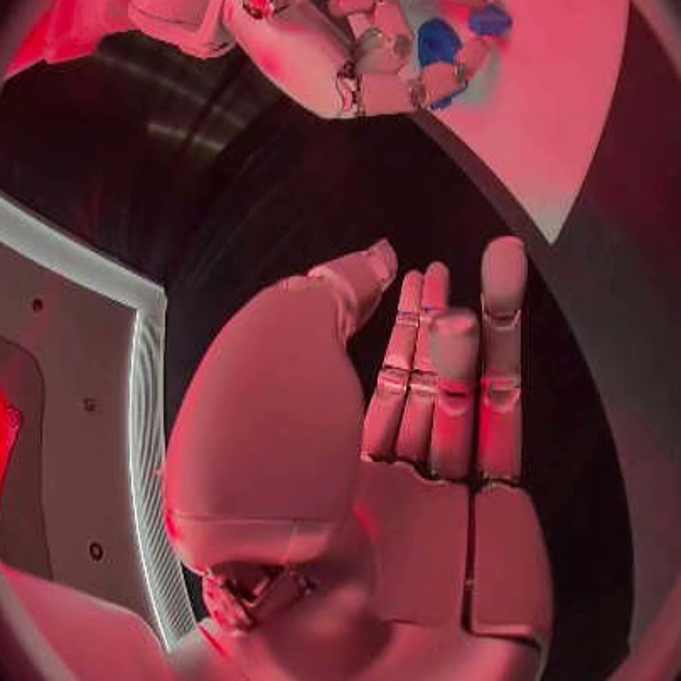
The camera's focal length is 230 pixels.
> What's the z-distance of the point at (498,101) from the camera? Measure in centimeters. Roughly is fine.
11 centimeters or so.
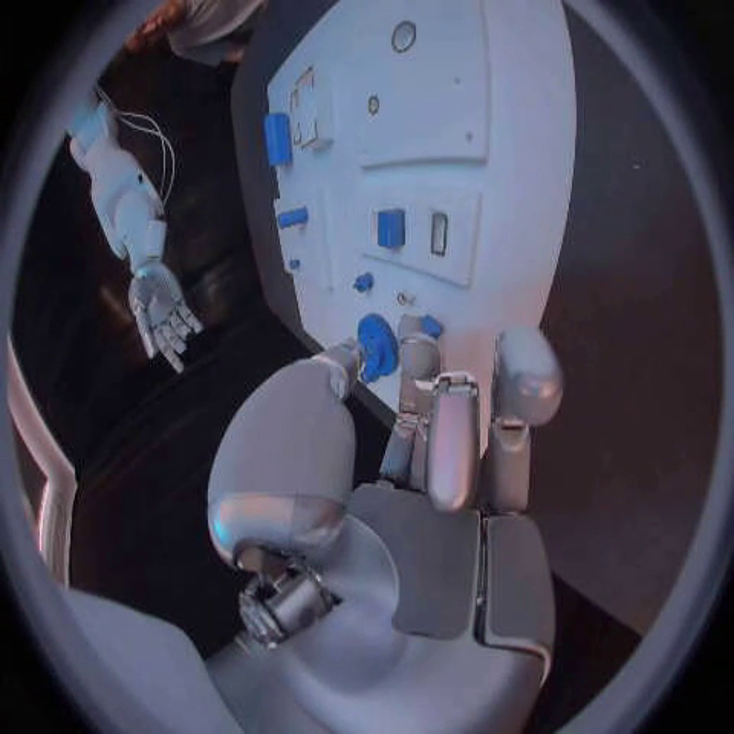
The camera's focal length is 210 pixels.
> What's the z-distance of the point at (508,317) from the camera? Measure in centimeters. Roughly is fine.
12 centimeters or so.
